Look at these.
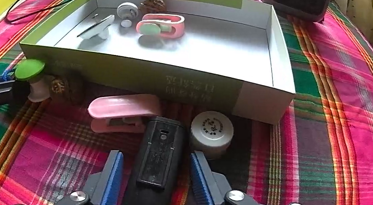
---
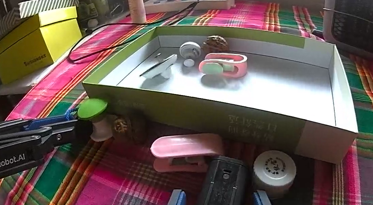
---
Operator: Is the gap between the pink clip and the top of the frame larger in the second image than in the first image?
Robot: yes
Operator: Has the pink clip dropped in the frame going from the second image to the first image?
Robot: no
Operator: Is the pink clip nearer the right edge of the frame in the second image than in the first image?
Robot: yes
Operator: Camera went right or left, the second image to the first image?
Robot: right
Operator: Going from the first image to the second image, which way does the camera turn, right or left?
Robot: left
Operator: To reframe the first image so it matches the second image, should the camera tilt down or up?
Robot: up
